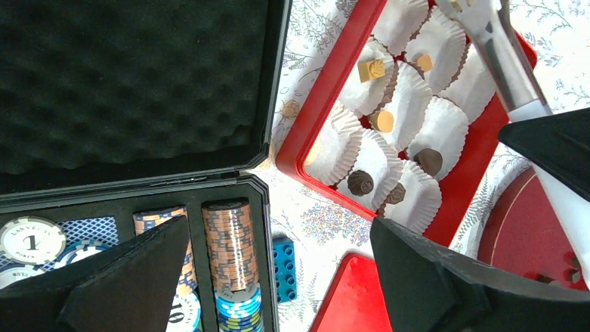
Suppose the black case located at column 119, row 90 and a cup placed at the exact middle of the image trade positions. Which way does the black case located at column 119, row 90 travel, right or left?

Right

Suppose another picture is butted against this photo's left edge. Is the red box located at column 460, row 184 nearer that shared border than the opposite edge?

No

